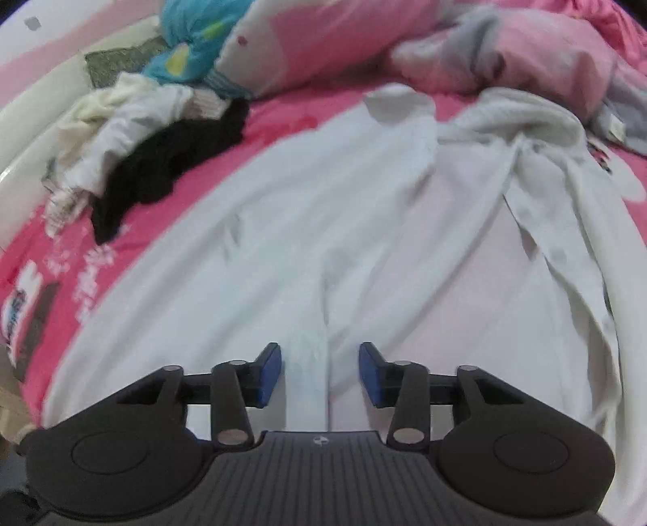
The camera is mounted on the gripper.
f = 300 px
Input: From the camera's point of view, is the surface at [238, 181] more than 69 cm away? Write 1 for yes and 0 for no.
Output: 0
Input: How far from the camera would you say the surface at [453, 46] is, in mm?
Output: 285 mm
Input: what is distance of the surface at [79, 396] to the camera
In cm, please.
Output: 18.9 cm
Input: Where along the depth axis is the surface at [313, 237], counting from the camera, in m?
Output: 0.217 m
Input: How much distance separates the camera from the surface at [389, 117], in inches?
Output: 12.0 in
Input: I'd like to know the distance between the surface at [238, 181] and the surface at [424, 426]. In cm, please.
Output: 28.2 cm
